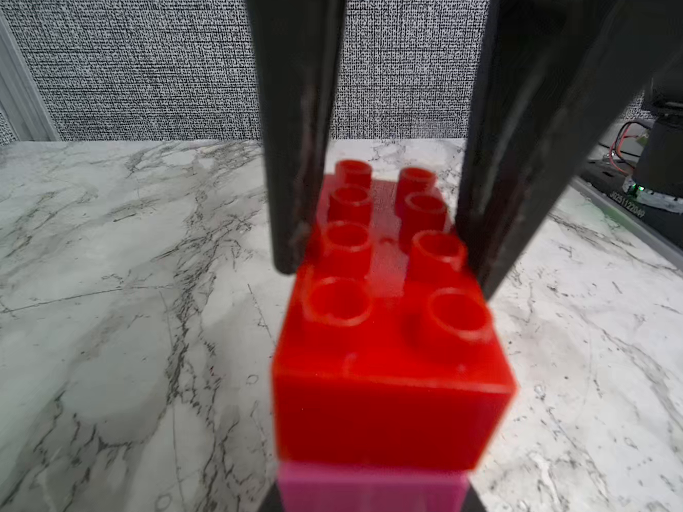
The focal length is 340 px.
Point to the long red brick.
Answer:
(393,358)

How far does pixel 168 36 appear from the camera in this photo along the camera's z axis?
0.503m

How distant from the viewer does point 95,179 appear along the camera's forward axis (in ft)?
1.064

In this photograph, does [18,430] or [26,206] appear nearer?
[18,430]

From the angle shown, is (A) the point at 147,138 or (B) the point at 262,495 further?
(A) the point at 147,138

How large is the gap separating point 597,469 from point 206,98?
0.592 m

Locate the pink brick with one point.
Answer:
[373,502]

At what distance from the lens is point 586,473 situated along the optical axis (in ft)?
0.359

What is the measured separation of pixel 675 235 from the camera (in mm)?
236

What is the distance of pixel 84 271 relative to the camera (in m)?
0.206

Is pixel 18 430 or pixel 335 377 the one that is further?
pixel 18 430

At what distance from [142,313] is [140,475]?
8.2cm

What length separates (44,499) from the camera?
111mm

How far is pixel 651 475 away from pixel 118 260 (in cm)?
26.9

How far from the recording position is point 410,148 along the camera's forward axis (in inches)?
17.47

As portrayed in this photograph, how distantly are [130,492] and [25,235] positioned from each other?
20.8 cm

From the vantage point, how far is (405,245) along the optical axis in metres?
0.073

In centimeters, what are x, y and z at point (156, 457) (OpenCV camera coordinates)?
(-6.2, 6.4, 11.9)

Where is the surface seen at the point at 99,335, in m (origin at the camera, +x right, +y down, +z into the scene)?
(-0.112, 0.035, 0.167)
